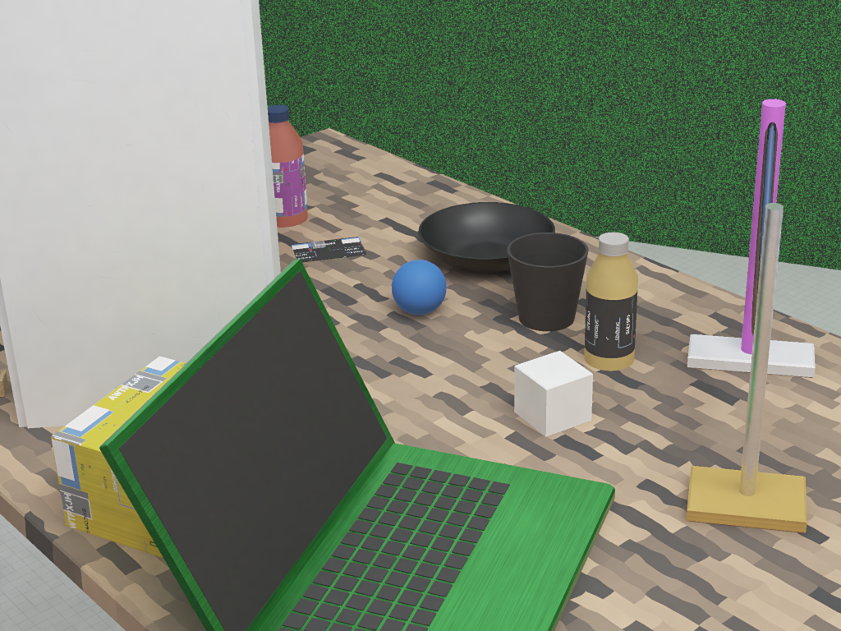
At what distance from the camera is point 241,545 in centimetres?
115.4

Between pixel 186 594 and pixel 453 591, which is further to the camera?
pixel 453 591

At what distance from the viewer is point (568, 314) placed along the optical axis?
5.209ft

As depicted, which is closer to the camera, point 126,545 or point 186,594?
point 186,594

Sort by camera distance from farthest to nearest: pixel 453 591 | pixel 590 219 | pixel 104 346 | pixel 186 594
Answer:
pixel 590 219 > pixel 104 346 > pixel 453 591 > pixel 186 594

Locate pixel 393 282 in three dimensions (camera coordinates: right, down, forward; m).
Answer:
(-0.030, -0.037, 1.615)

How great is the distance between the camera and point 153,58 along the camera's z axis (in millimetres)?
1282

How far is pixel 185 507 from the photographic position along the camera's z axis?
1110 mm

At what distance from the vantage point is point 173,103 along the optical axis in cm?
130.3

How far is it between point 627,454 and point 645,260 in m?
0.427

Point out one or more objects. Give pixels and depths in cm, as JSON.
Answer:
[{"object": "laptop", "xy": [335, 495], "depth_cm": 127.9}, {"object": "card", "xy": [328, 249], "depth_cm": 179.3}]

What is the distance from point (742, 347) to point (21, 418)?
2.430ft

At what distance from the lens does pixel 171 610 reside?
3.902 ft

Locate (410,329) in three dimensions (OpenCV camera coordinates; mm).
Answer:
(-11, 16, 1604)

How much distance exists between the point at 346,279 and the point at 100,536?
0.537 m

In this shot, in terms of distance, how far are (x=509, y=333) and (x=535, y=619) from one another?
0.493 m

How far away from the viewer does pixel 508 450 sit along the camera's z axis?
54.52 inches

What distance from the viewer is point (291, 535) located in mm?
1211
